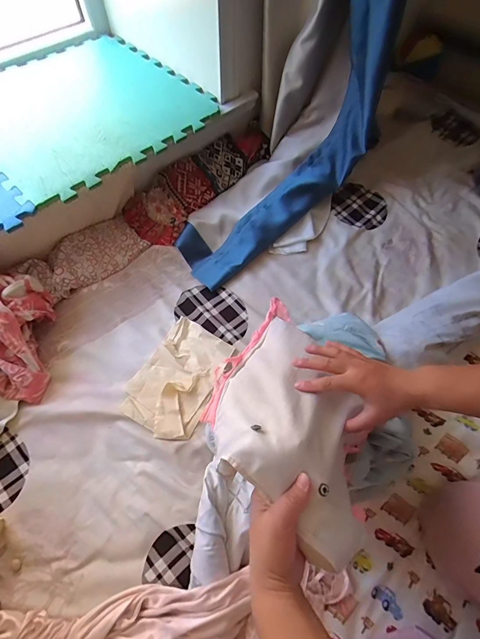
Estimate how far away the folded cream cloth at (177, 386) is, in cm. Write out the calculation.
Edge pixels: (209, 332), (147, 429)
Real size ≈ 25.6 cm
Apparent size = √((209 - 147)² + (429 - 332)²) = 115 px
Focal length ≈ 340 px
Depth = focal length · real size / apparent size = 340 · 25.6 / 115 = 75.7 cm
